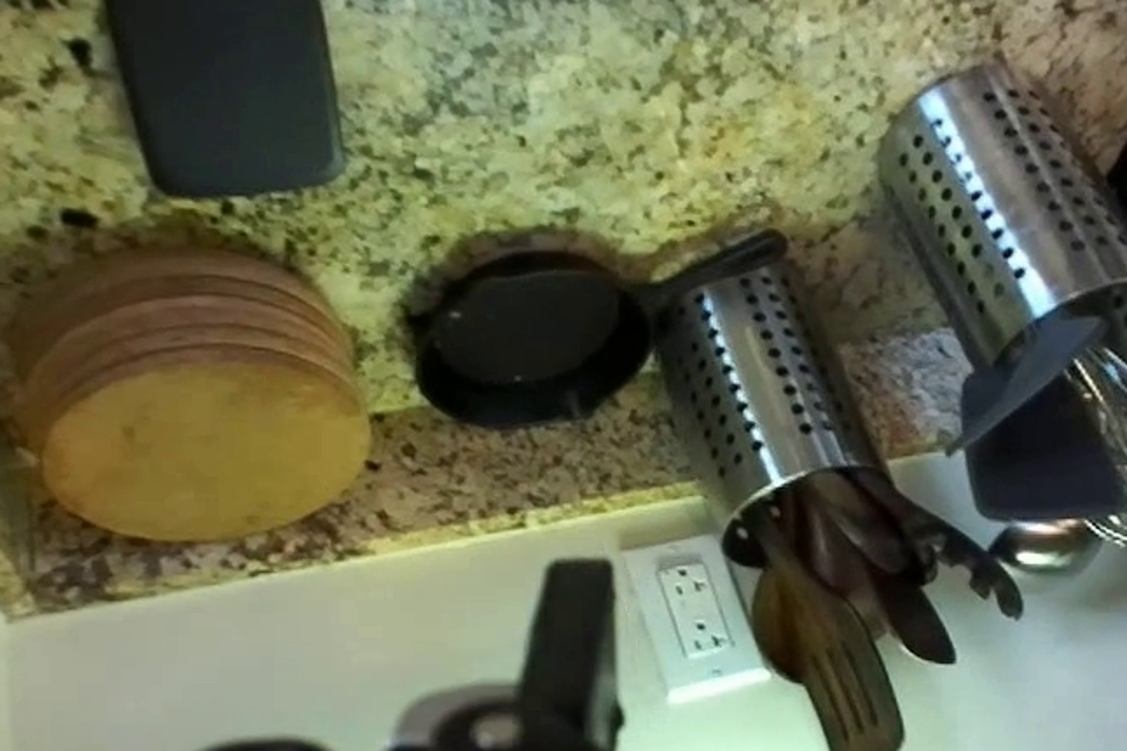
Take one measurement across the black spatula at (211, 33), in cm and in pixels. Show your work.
Real size ≈ 9.4 cm
Opposite edges: (115, 50), (322, 14)
Size in pixels = √((322 − 115)² + (50 − 14)²) = 210 px
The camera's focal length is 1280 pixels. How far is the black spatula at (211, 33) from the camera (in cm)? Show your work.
Depth = focal length × real size / size in pixels = 1280 × 9.4 / 210 = 57.3 cm
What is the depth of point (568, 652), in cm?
13.2
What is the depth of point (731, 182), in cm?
80.2
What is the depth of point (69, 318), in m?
0.685
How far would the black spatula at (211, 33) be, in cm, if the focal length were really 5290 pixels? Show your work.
Depth = focal length × real size / size in pixels = 5290 × 9.4 / 210 = 236.8 cm
